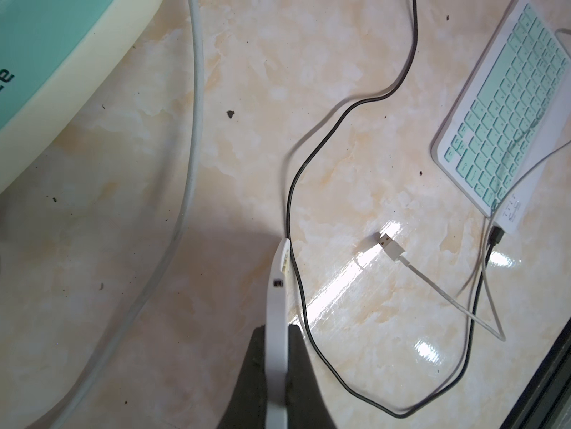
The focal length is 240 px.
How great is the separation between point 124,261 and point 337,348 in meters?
0.200

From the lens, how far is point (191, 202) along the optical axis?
0.624ft

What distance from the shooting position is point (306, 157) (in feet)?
0.730

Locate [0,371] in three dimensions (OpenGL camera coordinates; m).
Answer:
(-0.193, -0.099, -0.154)

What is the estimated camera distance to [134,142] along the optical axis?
0.575 feet

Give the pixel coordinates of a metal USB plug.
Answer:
(387, 243)

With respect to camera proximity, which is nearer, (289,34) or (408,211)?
(289,34)

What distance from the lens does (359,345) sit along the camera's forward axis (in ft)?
0.800

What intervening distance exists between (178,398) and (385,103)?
0.315 metres

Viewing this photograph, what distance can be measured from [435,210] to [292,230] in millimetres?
169

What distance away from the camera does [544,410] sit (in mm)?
337

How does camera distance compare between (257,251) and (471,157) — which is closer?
(257,251)

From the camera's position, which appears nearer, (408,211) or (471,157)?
(408,211)

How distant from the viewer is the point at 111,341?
17.5cm

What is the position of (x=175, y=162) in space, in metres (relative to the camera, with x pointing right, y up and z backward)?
(-0.088, 0.039, -0.185)

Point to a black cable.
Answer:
(288, 207)

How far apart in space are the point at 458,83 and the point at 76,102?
1.212 feet

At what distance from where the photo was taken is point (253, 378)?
0.069 metres

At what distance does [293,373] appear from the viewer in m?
0.071
